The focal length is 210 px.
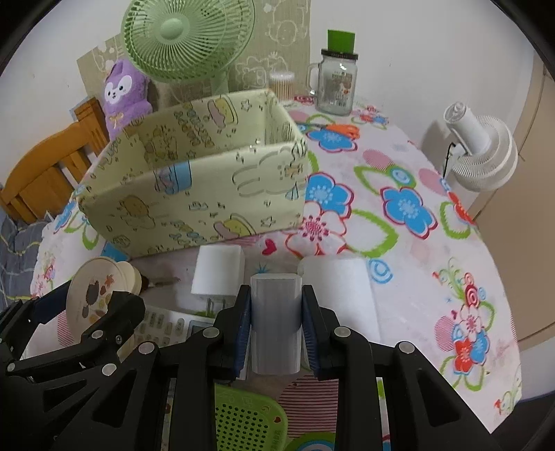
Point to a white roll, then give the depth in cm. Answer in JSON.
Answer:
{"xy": [341, 288], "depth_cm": 15.0}

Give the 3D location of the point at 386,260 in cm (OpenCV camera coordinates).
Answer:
(11.1, 2.3, 19.4)

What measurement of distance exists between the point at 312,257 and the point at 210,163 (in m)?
0.10

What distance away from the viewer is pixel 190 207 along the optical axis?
0.520ft

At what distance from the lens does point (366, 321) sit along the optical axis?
0.439 ft

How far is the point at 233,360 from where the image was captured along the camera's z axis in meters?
0.07

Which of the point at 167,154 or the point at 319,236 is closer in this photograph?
the point at 319,236

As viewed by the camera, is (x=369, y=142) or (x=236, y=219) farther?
(x=369, y=142)

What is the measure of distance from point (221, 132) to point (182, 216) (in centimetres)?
15.1

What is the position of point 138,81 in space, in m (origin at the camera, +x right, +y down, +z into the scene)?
(-0.303, -0.345, 0.300)

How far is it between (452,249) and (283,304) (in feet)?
0.76

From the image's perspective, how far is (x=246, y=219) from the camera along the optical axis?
185 millimetres

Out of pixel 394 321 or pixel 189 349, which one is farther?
pixel 394 321

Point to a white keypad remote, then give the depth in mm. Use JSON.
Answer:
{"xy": [166, 326], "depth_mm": 146}

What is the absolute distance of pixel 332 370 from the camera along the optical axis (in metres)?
0.06

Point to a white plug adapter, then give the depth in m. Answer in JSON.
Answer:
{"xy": [216, 274], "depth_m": 0.168}

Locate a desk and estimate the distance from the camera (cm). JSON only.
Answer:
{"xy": [409, 243], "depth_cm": 20.4}

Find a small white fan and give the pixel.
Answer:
[478,153]

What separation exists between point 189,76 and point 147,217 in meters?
0.26

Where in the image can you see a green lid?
(341, 42)

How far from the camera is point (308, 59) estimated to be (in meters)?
0.38

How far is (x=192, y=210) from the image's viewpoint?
0.16 meters

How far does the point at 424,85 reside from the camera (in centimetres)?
41.4
